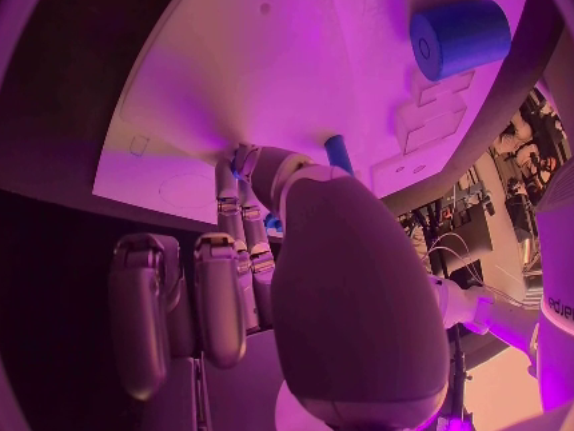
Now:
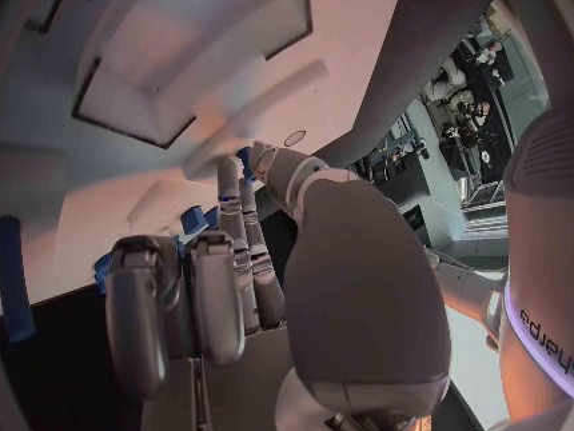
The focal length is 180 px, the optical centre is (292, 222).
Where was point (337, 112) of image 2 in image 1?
[439, 159]
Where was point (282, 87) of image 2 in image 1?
[428, 143]
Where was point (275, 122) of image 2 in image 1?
[419, 158]
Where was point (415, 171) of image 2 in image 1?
[480, 224]
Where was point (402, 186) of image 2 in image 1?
[465, 237]
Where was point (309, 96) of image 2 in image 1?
[435, 149]
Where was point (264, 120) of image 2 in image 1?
[416, 156]
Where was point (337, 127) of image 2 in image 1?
[434, 168]
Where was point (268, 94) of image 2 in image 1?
[422, 145]
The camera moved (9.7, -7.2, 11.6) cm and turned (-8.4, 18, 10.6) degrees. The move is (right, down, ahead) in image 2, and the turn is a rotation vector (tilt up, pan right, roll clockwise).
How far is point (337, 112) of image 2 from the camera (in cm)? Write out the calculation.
Same point in image 1: (439, 159)
Lens distortion: too large to triangulate
Depth ≈ 16.2 cm
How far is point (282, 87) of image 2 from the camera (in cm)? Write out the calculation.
Same point in image 1: (428, 143)
Lens distortion: too large to triangulate
Depth ≈ 9.4 cm
